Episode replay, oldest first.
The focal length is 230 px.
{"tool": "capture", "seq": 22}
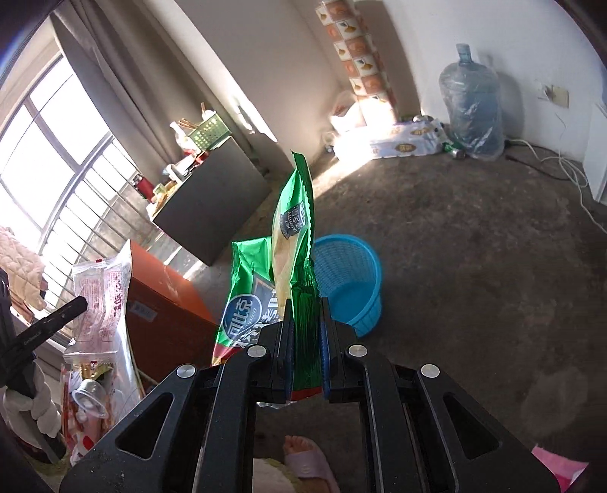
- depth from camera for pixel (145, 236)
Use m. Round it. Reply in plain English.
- 1.89 meters or so.
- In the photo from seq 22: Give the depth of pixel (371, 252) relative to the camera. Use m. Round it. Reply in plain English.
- Around 0.49 meters.
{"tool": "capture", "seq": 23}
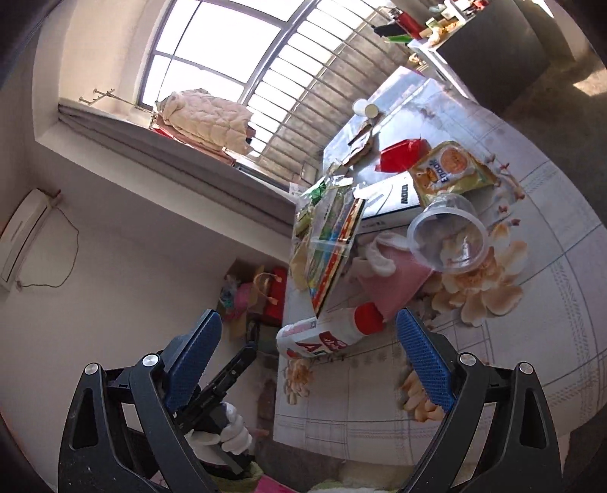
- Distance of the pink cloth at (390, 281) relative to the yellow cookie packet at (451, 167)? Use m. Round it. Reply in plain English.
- My estimate is 0.17 meters.
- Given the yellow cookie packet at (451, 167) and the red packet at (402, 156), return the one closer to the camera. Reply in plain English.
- The yellow cookie packet is closer to the camera.
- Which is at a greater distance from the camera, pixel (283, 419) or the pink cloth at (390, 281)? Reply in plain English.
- My answer is pixel (283, 419).
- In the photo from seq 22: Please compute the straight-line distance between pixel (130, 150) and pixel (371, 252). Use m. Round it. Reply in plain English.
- About 1.24 meters.
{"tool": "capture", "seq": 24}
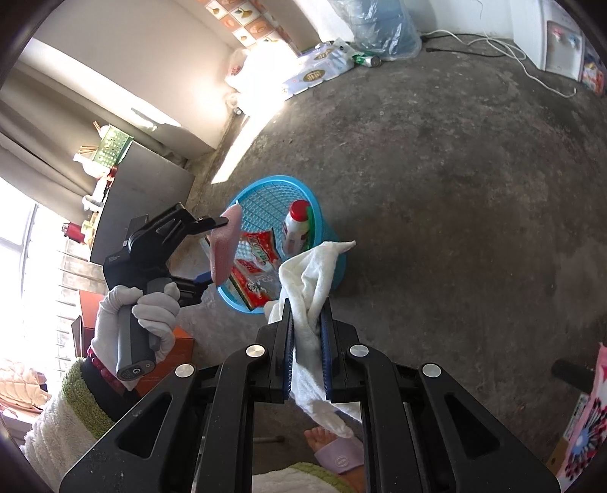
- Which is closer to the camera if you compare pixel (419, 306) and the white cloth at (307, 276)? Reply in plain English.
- Should be the white cloth at (307, 276).
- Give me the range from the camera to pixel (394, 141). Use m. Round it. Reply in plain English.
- 0.55 meters from the camera.
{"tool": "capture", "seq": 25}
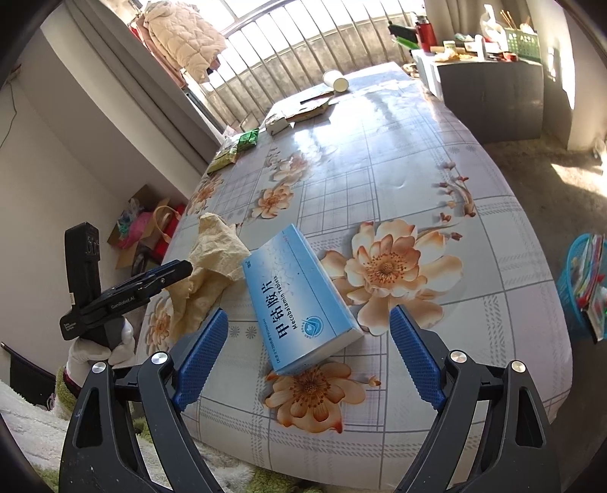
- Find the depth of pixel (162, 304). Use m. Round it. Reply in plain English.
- Close to 0.32 meters.
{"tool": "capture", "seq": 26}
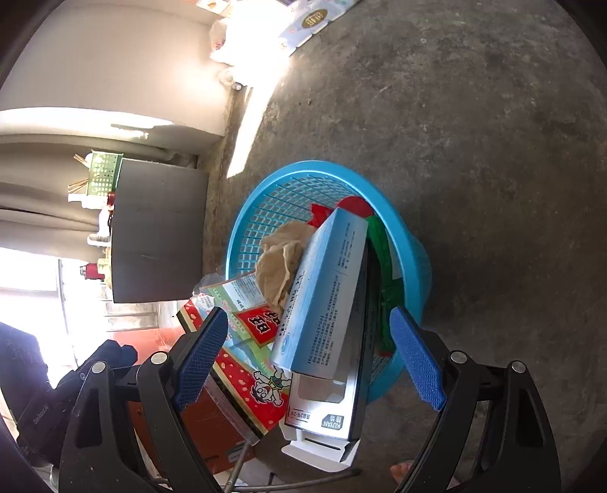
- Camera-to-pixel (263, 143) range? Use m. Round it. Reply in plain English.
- Approximately 0.63 meters.
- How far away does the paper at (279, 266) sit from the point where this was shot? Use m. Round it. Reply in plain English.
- The paper at (279, 266) sits about 0.25 meters away.
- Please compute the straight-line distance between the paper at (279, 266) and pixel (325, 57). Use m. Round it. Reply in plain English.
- It comes to 0.59 meters.
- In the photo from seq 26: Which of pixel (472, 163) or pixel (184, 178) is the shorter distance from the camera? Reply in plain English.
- The nearer one is pixel (472, 163).
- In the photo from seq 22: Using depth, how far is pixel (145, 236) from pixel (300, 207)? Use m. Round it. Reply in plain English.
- It's about 2.39 meters.
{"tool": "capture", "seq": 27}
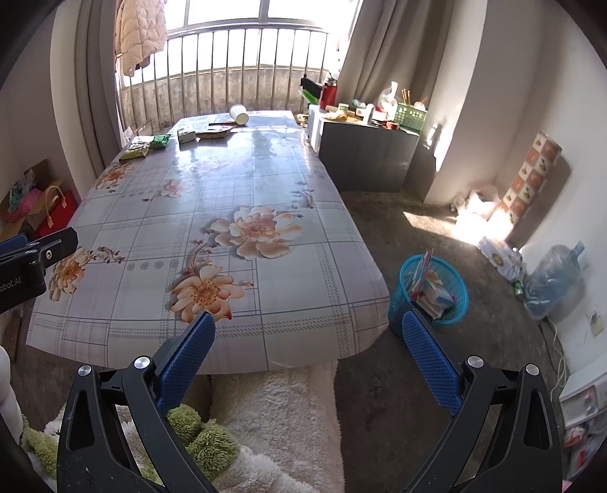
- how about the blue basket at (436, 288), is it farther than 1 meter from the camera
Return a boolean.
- False
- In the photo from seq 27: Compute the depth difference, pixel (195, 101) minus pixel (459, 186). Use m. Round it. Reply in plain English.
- By about 0.47 meters.
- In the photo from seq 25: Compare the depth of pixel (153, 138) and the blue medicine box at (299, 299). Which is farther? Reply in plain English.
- Pixel (153, 138) is the more distant one.
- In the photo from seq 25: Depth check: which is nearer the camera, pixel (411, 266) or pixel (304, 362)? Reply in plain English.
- pixel (304, 362)
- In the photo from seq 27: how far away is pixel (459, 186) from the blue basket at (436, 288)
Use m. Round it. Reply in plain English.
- It comes to 1.01 meters.
